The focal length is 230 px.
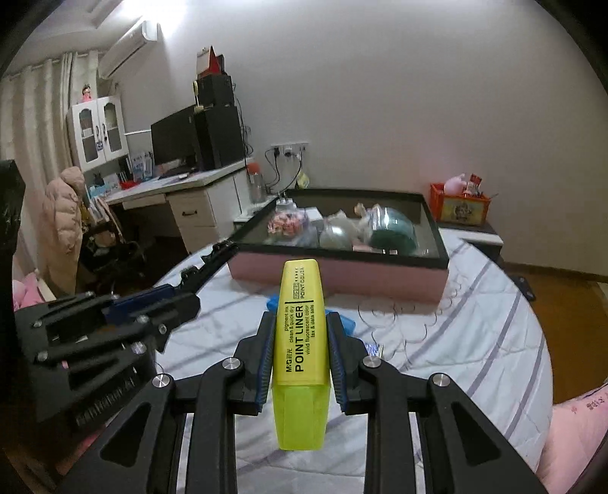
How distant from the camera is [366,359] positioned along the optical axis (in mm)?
75

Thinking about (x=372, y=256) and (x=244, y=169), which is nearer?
(x=372, y=256)

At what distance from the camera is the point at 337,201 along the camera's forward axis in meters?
0.449

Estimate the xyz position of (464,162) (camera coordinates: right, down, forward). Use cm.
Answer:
(92.4, -50.2, 105.6)

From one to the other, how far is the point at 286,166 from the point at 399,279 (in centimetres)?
129.3

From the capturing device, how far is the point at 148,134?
1.577 metres

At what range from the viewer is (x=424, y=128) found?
1051 mm

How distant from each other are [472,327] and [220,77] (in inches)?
58.89

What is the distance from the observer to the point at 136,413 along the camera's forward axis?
0.144ft

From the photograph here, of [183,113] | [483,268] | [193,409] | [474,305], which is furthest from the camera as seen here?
[183,113]

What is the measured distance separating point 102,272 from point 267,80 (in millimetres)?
1806

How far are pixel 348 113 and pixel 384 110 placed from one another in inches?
8.15

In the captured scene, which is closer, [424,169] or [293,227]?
[293,227]

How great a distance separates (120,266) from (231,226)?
1.048 m

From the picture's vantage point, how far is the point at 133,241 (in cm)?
144.3

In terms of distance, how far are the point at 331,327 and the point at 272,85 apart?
148.2cm

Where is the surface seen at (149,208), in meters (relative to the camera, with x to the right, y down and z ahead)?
(-1.610, -0.429, 2.051)

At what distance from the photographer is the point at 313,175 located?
139.5 centimetres

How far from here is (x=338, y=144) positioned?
1.256 m

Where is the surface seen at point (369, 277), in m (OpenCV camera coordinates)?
(0.072, 0.033, 0.249)

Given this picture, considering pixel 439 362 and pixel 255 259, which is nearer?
pixel 439 362

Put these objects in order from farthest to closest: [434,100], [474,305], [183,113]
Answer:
[183,113] > [434,100] > [474,305]

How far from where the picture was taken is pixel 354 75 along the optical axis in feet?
3.340
